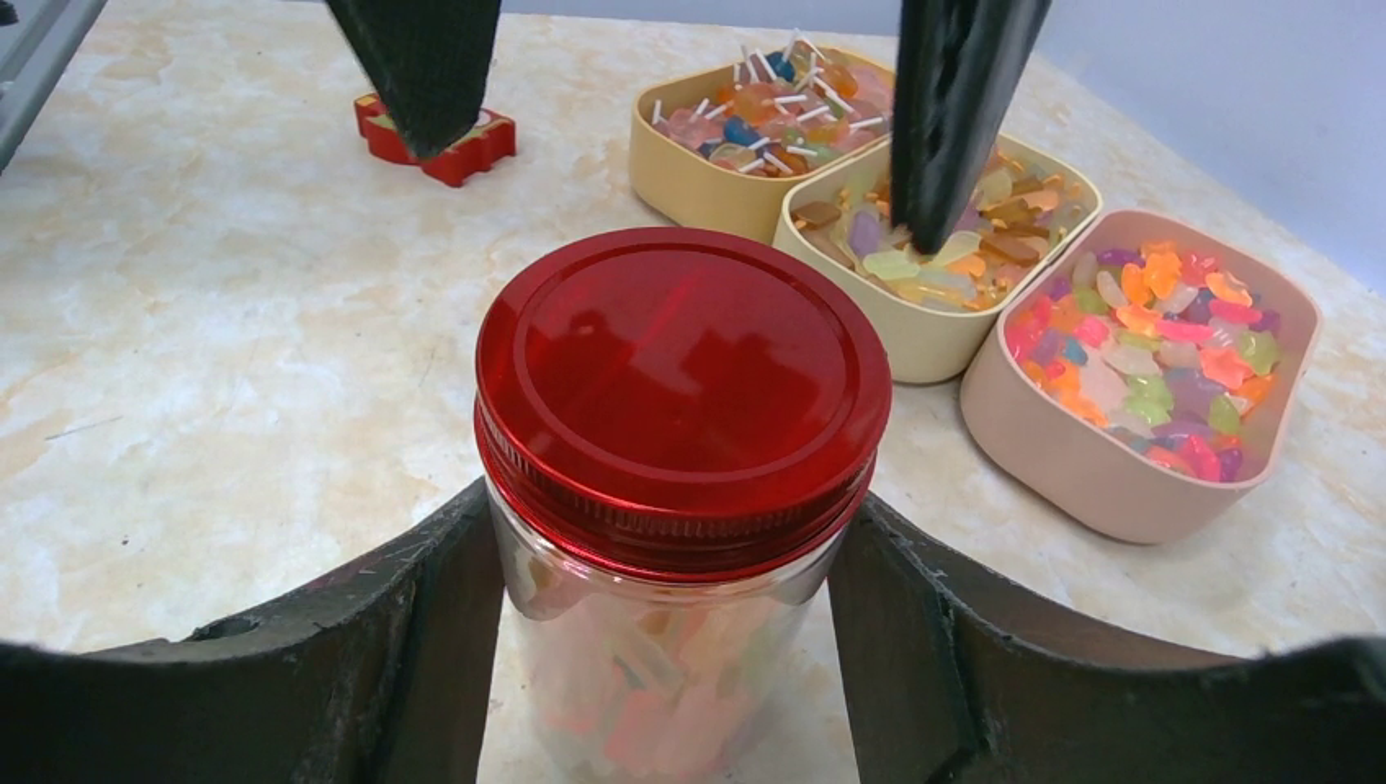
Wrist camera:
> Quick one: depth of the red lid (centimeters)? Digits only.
10.0
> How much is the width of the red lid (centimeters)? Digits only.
5.7
